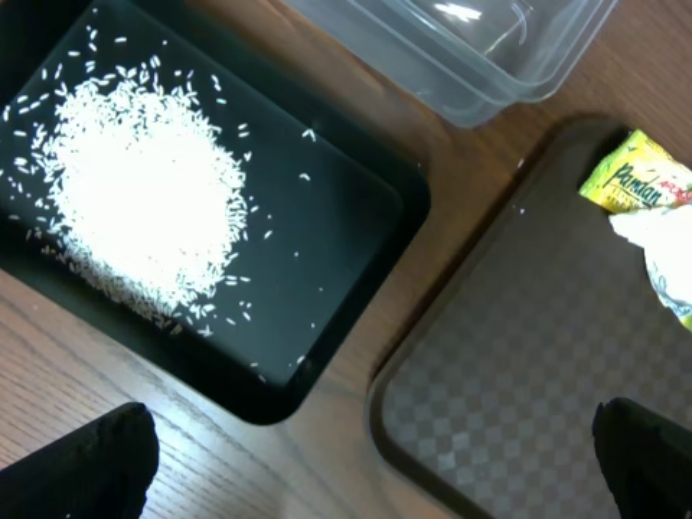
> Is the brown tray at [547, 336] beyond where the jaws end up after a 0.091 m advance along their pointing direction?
yes
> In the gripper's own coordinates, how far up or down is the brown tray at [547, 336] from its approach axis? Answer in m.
down: 0.127 m
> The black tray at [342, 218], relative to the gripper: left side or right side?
left
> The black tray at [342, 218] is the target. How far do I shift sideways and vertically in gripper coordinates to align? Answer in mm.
left: 21 mm / down: 45 mm
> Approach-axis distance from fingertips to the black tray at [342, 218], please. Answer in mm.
234 mm
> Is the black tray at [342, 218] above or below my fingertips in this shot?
above
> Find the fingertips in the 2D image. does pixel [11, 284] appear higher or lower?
higher
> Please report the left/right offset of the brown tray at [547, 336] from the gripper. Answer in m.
right: 0.127 m
